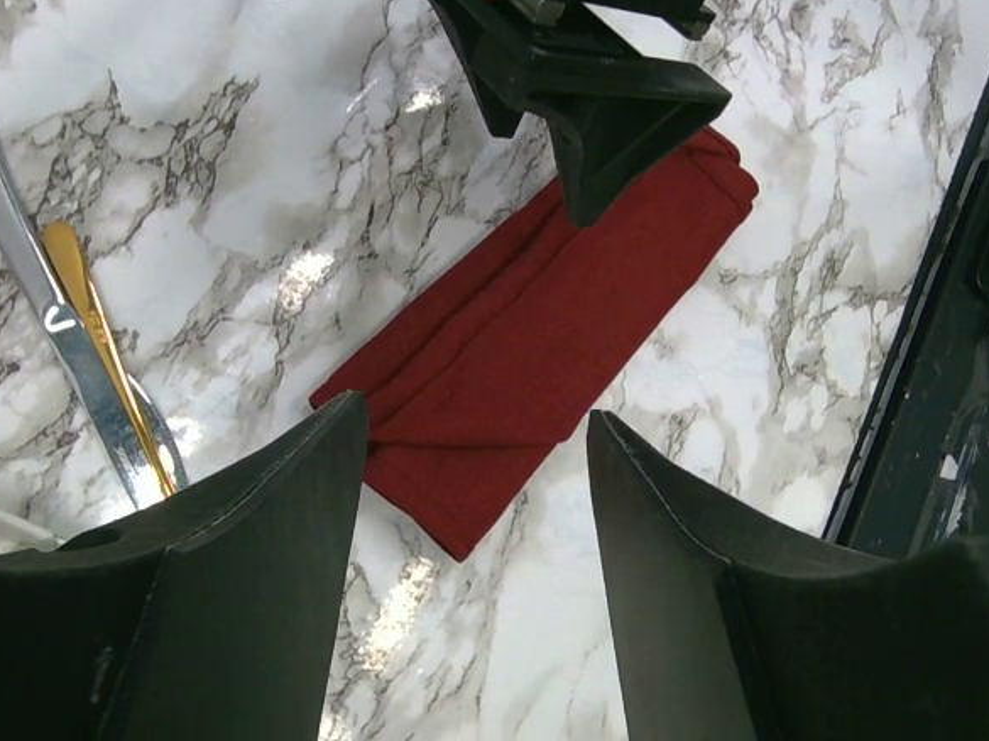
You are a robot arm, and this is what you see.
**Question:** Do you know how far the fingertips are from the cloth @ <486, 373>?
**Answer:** 14.5 centimetres

